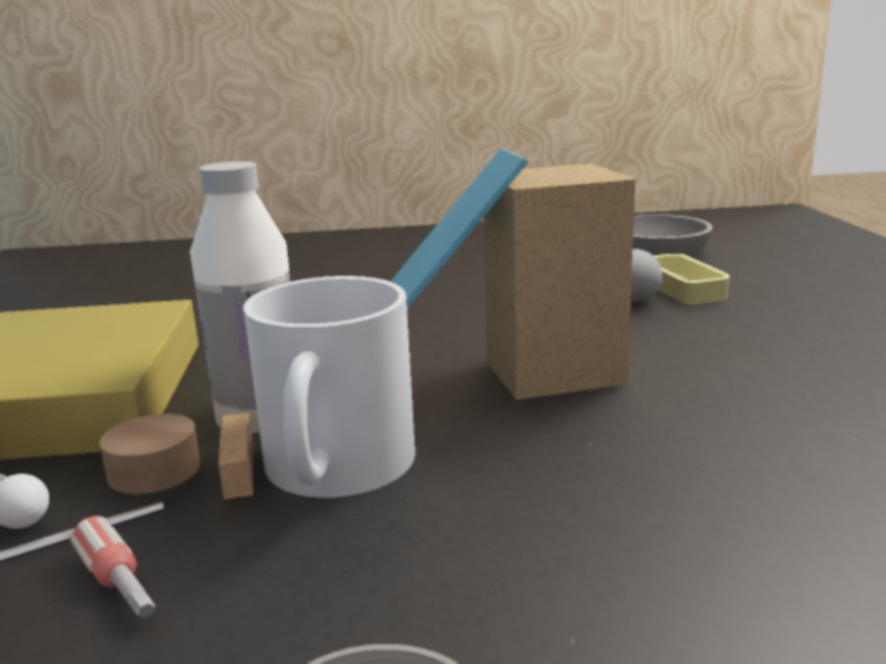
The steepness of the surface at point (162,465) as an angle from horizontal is 90 degrees.
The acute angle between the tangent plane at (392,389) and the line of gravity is 0 degrees.
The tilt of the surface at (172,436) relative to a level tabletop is 1 degree.
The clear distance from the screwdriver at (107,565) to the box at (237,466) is 2.1 in.
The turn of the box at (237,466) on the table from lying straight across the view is 77 degrees.
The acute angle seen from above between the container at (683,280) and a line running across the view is 74 degrees.
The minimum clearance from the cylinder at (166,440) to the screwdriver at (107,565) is 1.7 in.
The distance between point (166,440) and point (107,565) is 3.7 in.
